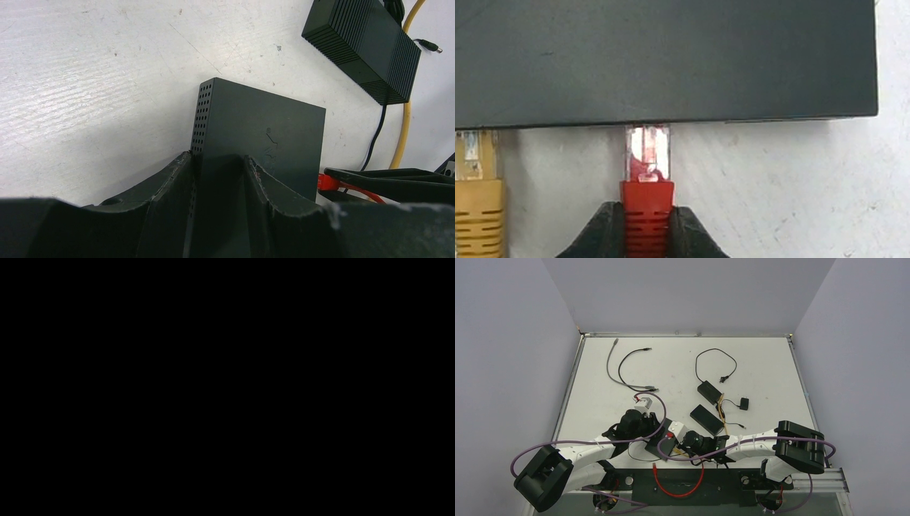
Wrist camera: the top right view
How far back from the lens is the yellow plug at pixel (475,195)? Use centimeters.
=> Around 13.4 cm.
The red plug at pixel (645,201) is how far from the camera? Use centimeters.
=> It's 13.9 cm away.
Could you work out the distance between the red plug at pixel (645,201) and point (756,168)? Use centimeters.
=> 4.1 cm or so.
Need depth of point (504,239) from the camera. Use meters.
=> 0.143 m.
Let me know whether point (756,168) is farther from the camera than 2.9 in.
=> Yes.
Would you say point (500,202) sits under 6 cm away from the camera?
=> No.
